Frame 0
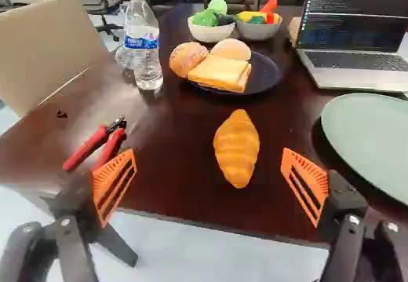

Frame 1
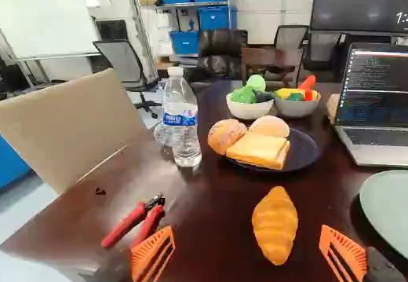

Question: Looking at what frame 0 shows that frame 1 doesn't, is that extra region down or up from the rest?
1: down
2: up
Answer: 1

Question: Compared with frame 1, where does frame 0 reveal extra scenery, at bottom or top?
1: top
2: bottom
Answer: 2

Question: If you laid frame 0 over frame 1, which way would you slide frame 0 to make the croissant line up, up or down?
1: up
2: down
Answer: 2

